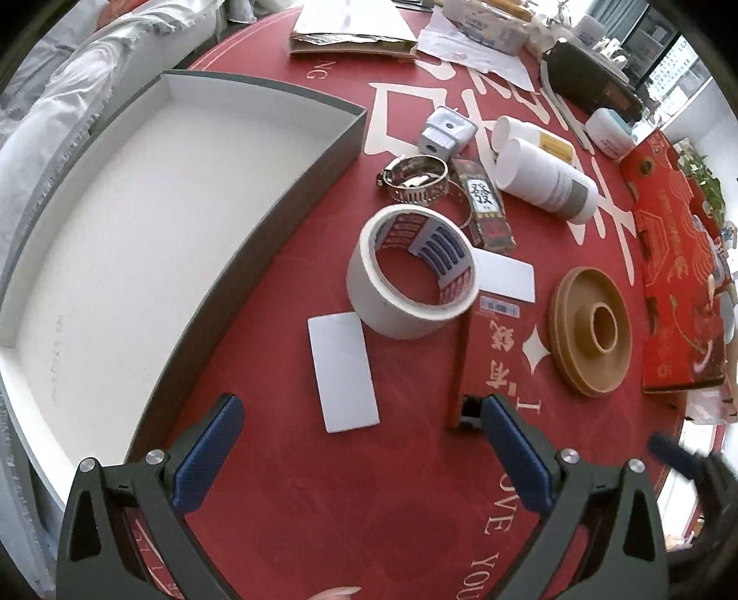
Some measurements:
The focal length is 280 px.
### How far away does pixel <467, 497> sit from the point where this was shot? Roughly is fine. Answer in a sentence.
Its depth is about 13 cm.

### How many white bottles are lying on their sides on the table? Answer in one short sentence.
Two white bottles are lying on their sides.

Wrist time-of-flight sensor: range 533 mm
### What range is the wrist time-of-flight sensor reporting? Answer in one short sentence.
The wrist time-of-flight sensor reports 533 mm.

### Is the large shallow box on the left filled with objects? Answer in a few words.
No, it's empty.

### depth from camera for the tan spool located at <591, 323>
Roughly is fine. Answer in a sentence.
Its depth is about 13 cm.

### distance camera the white card located at <342, 372>
Roughly is fine. Tell me briefly.
Roughly 13 cm from the viewpoint.

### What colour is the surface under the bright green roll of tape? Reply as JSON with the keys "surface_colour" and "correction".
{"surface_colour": "red", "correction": "The roll of tape is white, not bright green."}

